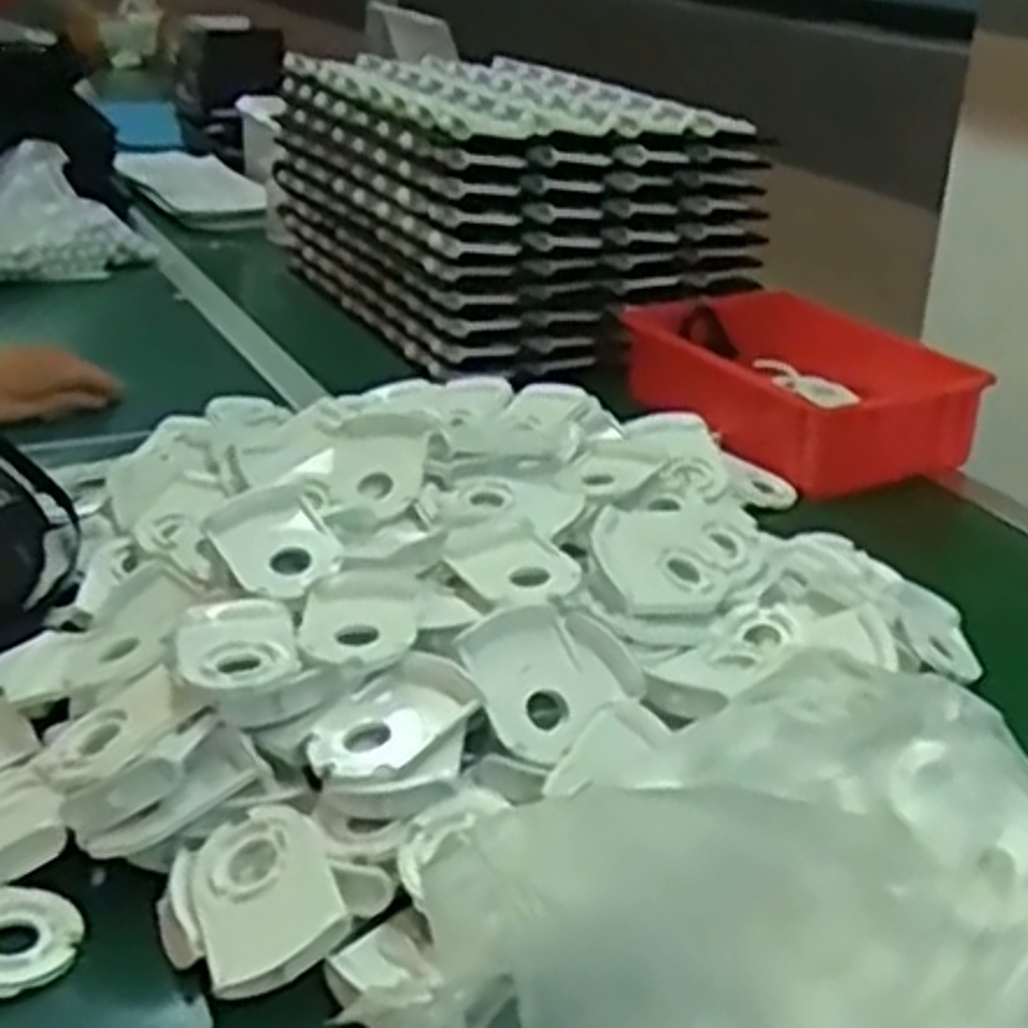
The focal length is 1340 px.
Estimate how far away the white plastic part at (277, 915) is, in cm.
56.6
